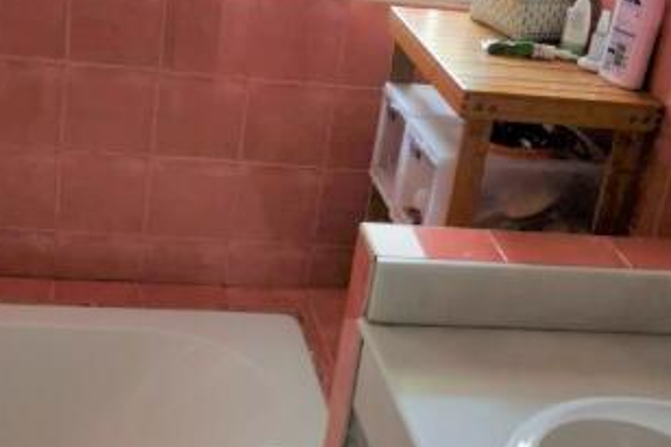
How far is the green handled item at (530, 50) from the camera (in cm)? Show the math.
Opposite edges: (483, 48), (576, 55)
Real size ≈ 17.5 cm
Size in the image = √((576 - 483)² + (55 - 48)²) = 93 px
Focal length ≈ 1180 px
Distance = focal length · real size / size in the image = 1180 · 17.5 / 93 = 222.0 cm
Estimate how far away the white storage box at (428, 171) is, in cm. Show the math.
Opposite edges: (433, 117), (415, 224)
Real size ≈ 20.9 cm
Size in the image = √((433 - 415)² + (224 - 117)²) = 109 px
Distance = focal length · real size / size in the image = 1180 · 20.9 / 109 = 226.3 cm
